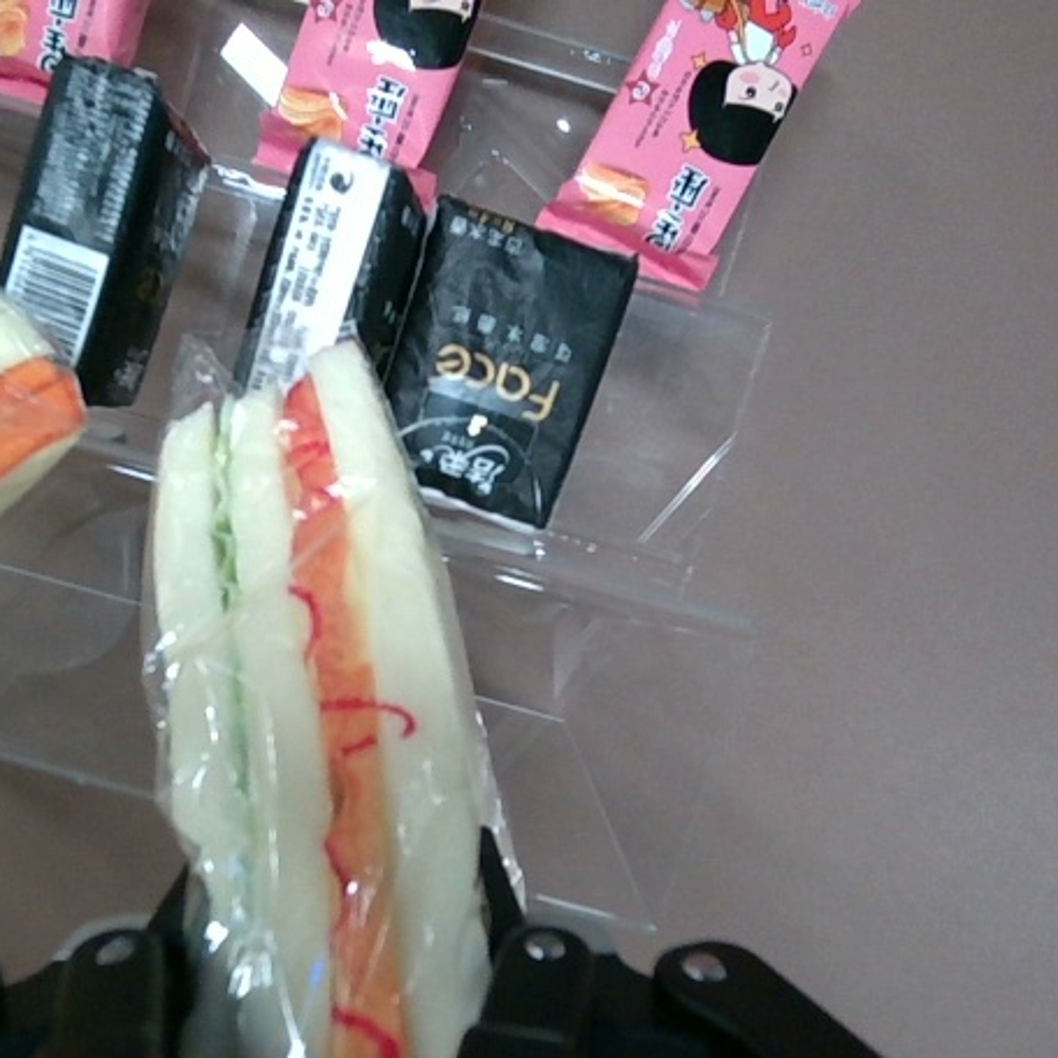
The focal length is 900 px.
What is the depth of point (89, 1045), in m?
0.08
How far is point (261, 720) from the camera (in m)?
0.14
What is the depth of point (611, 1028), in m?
0.10
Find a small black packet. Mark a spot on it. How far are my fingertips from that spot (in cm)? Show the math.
Where the fingertips would meet: at (357, 865), depth ~ 15.5 cm
Small black packet: at (117, 168), depth ~ 19.5 cm
Forward = object depth - fingertip depth = 19.5 - 15.5 = 4.0 cm
Right of the fingertips ~ -5.5 cm
Down from the fingertips ~ -13.9 cm
Straight-line distance = sqrt(forward**2 + right**2 + down**2) = sqrt(4.0**2 + (-5.5)**2 + (-13.9)**2) = 15.5 cm
